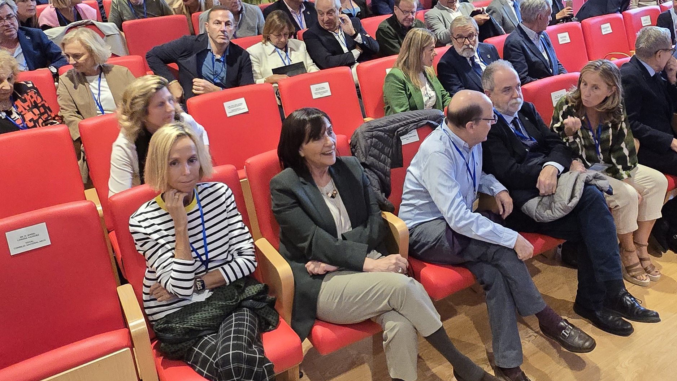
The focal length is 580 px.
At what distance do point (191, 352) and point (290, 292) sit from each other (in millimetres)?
377

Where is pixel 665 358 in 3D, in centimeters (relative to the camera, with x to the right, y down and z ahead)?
(142, 72, 238)

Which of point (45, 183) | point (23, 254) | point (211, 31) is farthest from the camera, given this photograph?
point (211, 31)

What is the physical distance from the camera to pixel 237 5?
15.0 ft

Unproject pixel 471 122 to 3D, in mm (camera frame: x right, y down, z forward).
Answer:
(560, -285, 2316)

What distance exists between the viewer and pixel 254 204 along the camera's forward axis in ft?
7.94

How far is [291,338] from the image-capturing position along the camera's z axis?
2.15 meters

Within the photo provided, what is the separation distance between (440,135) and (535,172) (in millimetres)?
526

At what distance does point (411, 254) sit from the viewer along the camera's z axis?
98.9 inches

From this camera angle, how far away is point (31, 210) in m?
2.72

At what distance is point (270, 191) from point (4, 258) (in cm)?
88

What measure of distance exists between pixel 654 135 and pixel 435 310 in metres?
1.70

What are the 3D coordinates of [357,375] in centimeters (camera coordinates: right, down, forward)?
(11, 77, 254)

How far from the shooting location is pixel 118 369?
2.00 metres

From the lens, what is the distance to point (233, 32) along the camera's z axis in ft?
12.5

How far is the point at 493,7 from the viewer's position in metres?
4.48

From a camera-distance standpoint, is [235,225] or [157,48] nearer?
[235,225]

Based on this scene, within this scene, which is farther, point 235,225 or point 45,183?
point 45,183

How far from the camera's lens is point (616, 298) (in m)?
2.60

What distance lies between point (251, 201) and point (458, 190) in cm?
84

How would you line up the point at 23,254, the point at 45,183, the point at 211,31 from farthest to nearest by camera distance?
the point at 211,31
the point at 45,183
the point at 23,254

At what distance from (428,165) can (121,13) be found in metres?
3.70

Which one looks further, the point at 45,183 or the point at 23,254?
the point at 45,183
